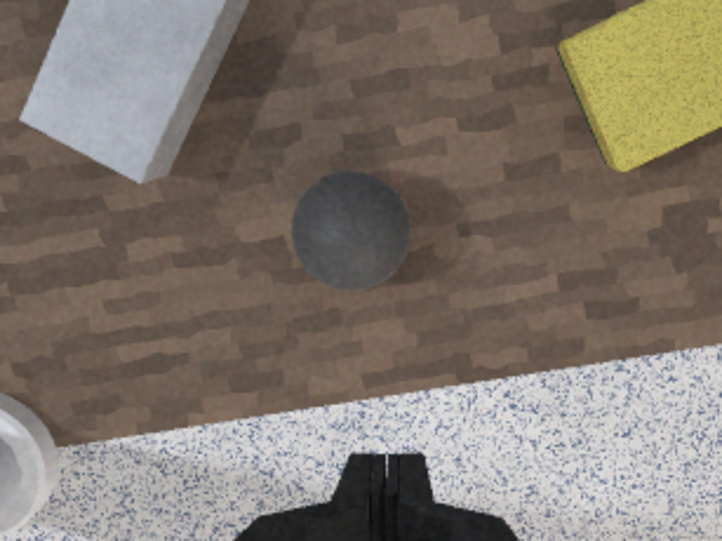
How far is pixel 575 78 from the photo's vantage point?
436 mm

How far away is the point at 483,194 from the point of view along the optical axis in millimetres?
473

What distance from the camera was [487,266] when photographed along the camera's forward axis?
482 mm

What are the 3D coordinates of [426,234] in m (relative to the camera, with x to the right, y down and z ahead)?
(0.038, -0.021, 0.480)

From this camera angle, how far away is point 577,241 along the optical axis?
47.5cm

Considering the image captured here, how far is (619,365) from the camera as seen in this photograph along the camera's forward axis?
488mm

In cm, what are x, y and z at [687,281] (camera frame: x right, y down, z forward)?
(18.9, 0.6, 47.4)

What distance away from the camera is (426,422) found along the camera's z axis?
505 mm

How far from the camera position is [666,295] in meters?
0.477

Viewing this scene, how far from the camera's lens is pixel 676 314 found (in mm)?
479
